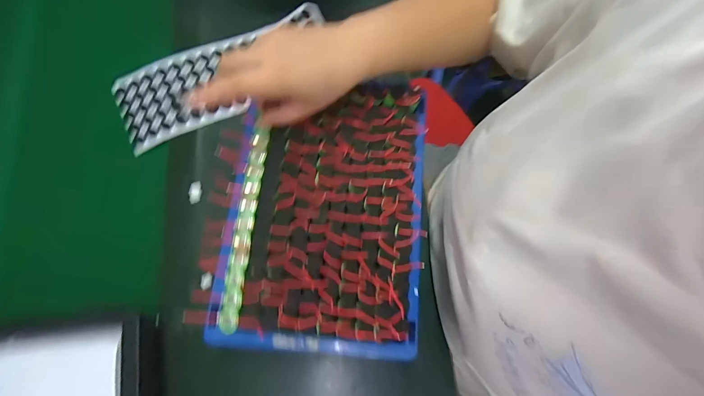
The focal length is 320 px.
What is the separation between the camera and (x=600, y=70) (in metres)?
0.220

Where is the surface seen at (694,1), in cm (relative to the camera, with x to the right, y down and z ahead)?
(19.0, -10.9, 17.9)

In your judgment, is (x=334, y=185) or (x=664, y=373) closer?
(x=664, y=373)

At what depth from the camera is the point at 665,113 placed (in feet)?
0.603

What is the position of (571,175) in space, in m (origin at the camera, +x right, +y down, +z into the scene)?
(0.149, -0.015, 0.220)

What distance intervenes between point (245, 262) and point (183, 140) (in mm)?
195

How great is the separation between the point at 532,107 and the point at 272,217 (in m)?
0.256

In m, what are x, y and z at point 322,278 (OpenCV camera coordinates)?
(-0.028, 0.077, 0.311)

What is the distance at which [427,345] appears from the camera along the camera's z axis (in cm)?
40.8

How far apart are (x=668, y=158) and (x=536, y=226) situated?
81 millimetres

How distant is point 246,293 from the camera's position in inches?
11.92

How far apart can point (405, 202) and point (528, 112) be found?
0.445 feet

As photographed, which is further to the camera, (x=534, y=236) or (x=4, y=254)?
(x=4, y=254)

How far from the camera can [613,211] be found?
20.1 centimetres

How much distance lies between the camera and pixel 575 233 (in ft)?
0.709

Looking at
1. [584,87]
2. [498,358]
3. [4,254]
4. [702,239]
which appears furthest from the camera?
[4,254]

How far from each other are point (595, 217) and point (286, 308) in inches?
9.96

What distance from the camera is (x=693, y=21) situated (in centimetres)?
17.9

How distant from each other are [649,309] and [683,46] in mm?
149

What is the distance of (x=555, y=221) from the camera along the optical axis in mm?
225

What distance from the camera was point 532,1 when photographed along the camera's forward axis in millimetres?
290

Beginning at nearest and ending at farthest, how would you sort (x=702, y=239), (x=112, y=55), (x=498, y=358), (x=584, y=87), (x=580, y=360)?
(x=702, y=239), (x=580, y=360), (x=584, y=87), (x=498, y=358), (x=112, y=55)

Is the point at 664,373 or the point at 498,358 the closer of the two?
the point at 664,373
